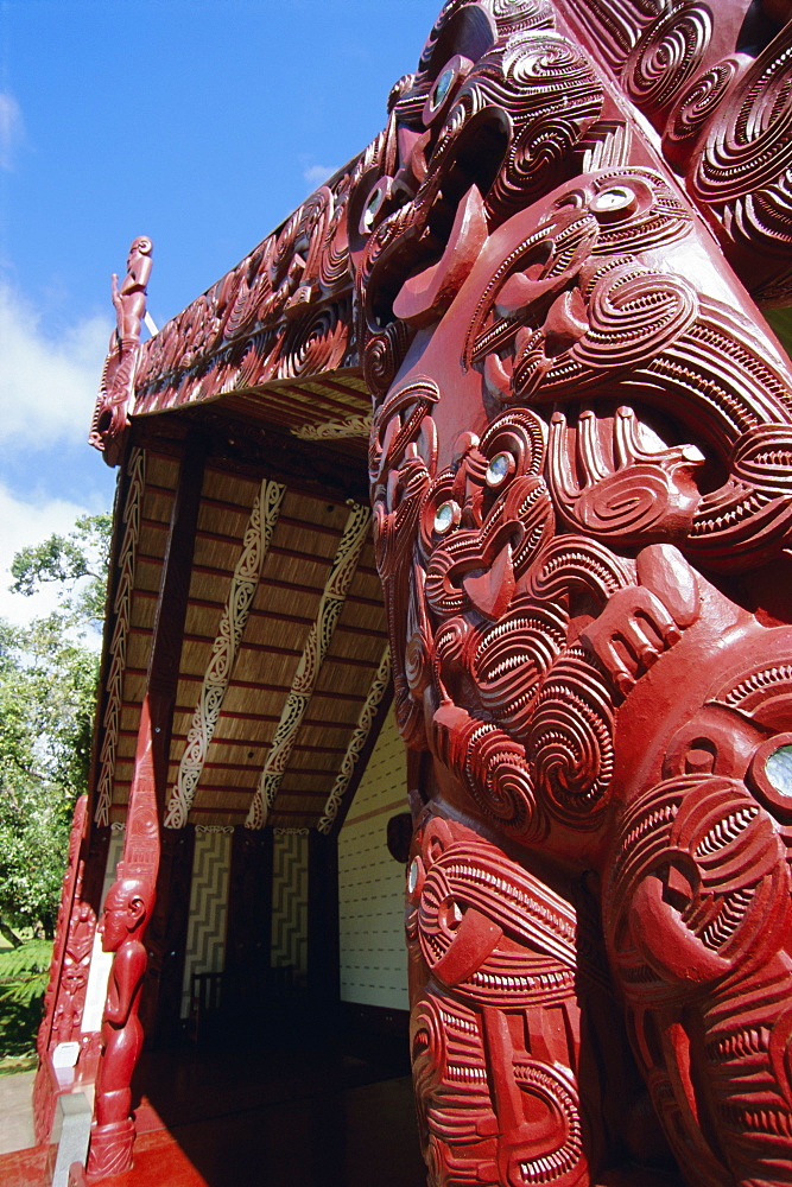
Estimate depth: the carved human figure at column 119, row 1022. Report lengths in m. 3.415 metres
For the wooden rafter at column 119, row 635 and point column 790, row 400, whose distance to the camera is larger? The wooden rafter at column 119, row 635
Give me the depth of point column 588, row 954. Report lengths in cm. 144.8 centimetres
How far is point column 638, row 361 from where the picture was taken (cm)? 147.5 centimetres
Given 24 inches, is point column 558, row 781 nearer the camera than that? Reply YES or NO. NO
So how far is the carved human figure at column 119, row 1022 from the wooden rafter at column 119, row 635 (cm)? 174.6 centimetres
